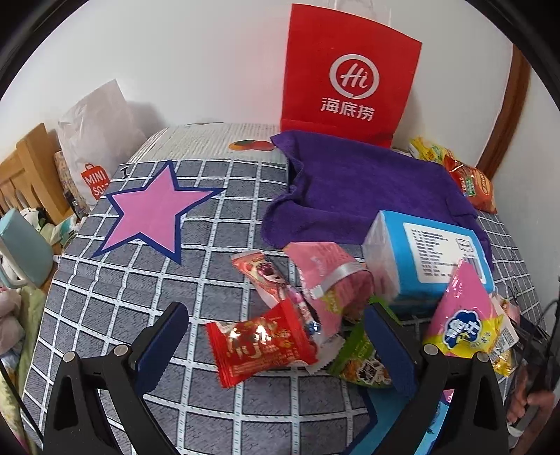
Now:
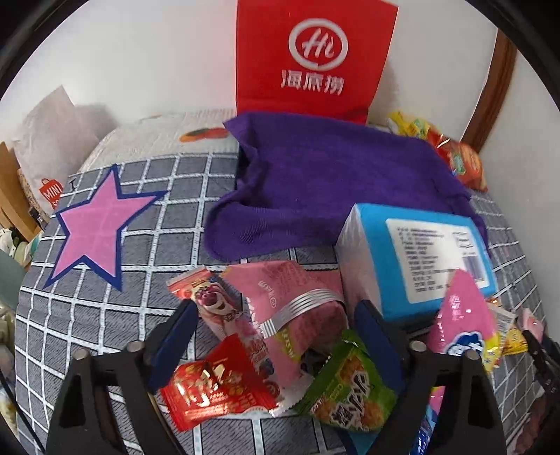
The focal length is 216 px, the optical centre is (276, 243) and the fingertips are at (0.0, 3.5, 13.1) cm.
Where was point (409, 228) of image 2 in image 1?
[420, 231]
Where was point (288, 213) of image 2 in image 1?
[329, 213]
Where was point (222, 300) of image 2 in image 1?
[277, 274]
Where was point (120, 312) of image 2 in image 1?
[178, 281]
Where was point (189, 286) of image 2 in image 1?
[250, 261]
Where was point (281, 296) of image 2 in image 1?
[328, 267]
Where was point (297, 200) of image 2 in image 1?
[332, 207]
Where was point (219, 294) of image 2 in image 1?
[274, 270]
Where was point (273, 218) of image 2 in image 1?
[318, 216]
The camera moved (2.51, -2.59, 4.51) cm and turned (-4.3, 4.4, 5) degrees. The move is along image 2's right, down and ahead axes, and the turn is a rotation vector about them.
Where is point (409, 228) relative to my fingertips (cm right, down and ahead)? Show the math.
Same point in image 1: (420, 231)
Lens distortion: too large to triangulate
Depth by eye ≈ 13.8 cm
Right of the camera ≈ 9.9 cm
Down from the camera ≈ -1.1 cm
From the fingertips = (right, down, depth) − fingertips = (9.9, -1.1, 13.8) − (0.0, 3.5, 13.1) = (9.9, -4.6, 0.7) cm
Would closing now pinch that exact spot? no
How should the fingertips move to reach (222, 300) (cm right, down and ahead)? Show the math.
Same point in image 1: (277, 274)
Lens distortion: small
Without the rotation = (277, 274) rotated by (4.3, -4.4, -5) degrees = (262, 258)
Disparity in y = 258 − 300 = -42 px
Pixels from centre = 258 − 243 = 15 px
Depth = (focal length × move down − pixels from centre × move ahead) / disparity = (216 × (-2.59) − 15 × 4.51) / (-42) = (-559.44 − 67.65) / (-42) = -627.09 / (-42) = 14.9 cm
Right of the camera ≈ -3.9 cm
Down from the camera ≈ 4.2 cm
From the fingertips = (right, down, depth) − fingertips = (-3.9, 4.2, 14.9) − (0.0, 3.5, 13.1) = (-3.9, 0.7, 1.8) cm
Would closing now pinch that exact spot? no
